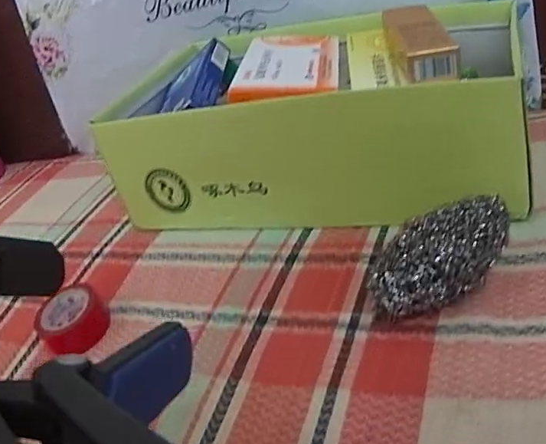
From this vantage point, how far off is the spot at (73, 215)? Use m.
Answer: 0.469 m
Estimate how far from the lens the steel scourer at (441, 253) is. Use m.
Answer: 0.254 m
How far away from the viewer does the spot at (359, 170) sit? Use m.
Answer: 0.316 m
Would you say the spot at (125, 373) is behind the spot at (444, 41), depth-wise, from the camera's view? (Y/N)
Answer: N
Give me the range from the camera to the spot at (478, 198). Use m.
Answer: 0.258 m
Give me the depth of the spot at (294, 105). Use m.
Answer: 0.304 m
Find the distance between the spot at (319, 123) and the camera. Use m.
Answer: 0.306 m
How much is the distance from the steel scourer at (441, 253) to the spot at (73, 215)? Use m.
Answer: 0.329 m
